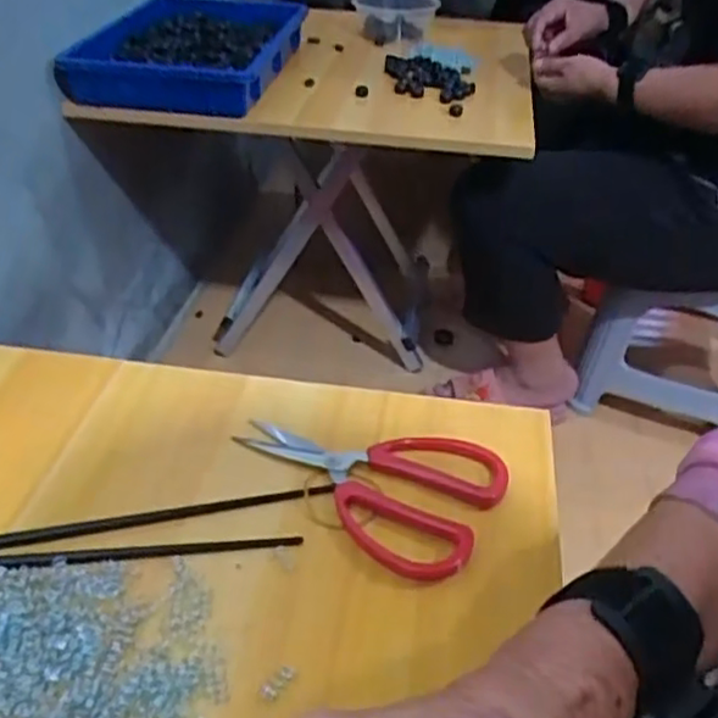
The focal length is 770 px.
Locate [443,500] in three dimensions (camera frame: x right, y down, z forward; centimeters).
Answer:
(4.9, 8.2, 44.7)

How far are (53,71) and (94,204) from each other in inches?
7.93

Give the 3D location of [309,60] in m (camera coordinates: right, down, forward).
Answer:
(-0.077, -0.458, 1.172)

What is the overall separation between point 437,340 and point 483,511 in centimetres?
106.6

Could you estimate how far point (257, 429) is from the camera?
497 mm

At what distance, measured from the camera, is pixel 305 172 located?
3.883 ft

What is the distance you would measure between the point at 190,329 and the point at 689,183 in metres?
0.944

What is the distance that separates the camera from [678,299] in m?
1.107

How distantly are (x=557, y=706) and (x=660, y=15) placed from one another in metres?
0.983

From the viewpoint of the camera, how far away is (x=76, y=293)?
43.28 inches

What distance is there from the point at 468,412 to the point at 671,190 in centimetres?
67.6

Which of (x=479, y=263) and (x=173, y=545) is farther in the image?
(x=479, y=263)

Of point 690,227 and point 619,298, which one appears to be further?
point 619,298

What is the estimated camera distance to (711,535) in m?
0.306

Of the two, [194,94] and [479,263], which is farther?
[479,263]

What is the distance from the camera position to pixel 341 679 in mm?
360

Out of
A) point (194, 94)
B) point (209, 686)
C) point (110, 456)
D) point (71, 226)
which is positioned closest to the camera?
point (209, 686)

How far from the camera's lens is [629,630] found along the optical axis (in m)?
0.272

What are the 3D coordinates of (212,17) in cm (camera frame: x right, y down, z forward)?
(-22.4, -52.3, 117.0)

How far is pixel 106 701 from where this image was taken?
13.47 inches

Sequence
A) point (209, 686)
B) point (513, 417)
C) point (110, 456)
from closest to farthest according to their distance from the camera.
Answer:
point (209, 686)
point (110, 456)
point (513, 417)

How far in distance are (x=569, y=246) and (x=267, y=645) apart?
35.40 inches

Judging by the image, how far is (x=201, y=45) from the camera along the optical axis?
111.9cm
